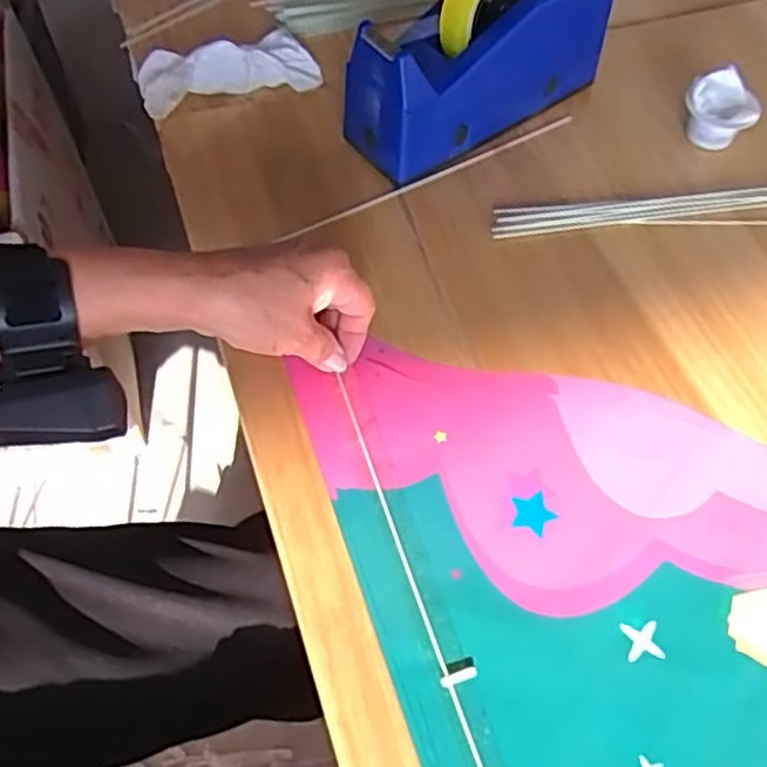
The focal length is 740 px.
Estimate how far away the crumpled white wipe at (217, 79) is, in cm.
57.6
